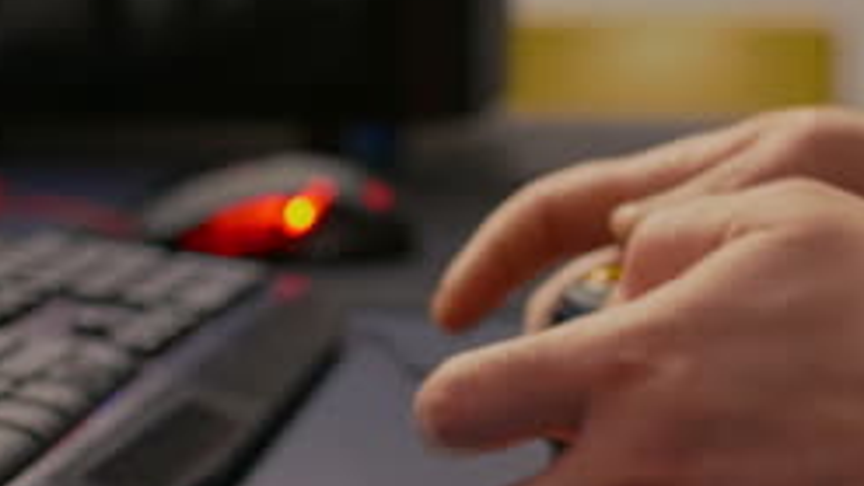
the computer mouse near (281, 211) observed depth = 113.8 centimetres
